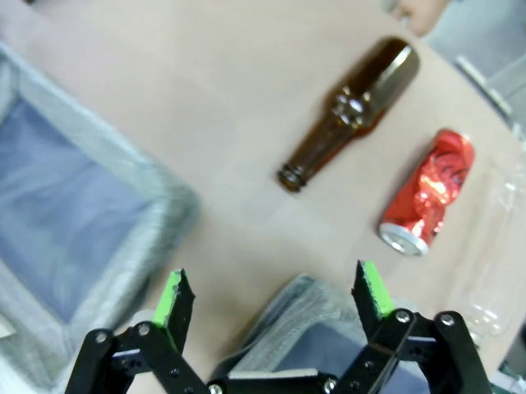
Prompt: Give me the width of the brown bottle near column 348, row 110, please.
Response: 4.5 cm

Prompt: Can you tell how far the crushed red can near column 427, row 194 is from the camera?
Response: 24.3 cm

